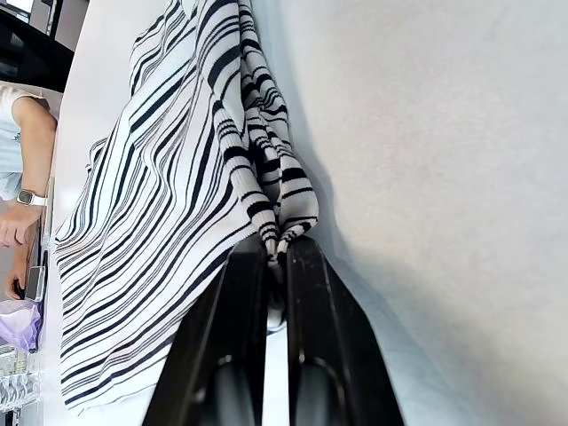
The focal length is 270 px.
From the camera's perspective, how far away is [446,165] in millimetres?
70

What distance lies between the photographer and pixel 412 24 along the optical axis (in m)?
0.080

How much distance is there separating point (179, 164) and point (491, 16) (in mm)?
134

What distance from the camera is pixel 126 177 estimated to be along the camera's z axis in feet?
0.655

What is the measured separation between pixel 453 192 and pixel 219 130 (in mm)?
86

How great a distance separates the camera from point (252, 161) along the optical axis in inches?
4.06

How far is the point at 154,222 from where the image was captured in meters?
0.162

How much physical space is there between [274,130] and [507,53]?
7.2cm

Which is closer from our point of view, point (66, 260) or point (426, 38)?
point (426, 38)

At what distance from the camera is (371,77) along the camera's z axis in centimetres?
8.7

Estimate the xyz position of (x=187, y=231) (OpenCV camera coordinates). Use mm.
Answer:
(-49, 1, 134)

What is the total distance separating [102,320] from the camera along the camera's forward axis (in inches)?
7.52

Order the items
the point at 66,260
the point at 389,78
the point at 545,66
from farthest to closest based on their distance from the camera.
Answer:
the point at 66,260 > the point at 389,78 > the point at 545,66

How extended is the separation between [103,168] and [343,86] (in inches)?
8.74

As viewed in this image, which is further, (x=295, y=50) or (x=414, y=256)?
(x=295, y=50)

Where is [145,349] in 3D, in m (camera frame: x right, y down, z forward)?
(-0.076, 0.066, 0.146)

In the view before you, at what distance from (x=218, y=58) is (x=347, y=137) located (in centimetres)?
6.9

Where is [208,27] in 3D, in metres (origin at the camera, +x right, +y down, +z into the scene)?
(-0.036, -0.091, 0.123)

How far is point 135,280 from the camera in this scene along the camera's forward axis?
6.62 inches

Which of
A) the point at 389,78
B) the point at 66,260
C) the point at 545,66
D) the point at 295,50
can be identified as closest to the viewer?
the point at 545,66

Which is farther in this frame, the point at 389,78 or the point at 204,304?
the point at 389,78

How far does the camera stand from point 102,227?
0.224m

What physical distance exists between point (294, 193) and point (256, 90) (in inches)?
2.06
